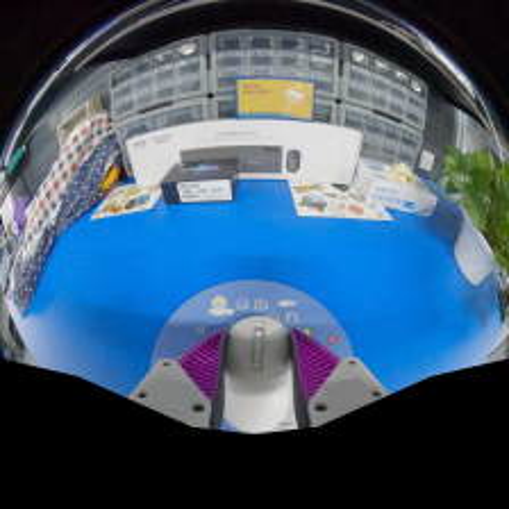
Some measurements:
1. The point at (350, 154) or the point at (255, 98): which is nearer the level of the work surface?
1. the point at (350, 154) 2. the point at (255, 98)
1. the point at (350, 154)
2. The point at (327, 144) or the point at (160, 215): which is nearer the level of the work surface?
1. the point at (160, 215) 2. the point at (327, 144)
1. the point at (160, 215)
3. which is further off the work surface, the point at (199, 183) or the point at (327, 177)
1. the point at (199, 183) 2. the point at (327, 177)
1. the point at (199, 183)
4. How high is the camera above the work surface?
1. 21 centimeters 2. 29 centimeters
1. 21 centimeters
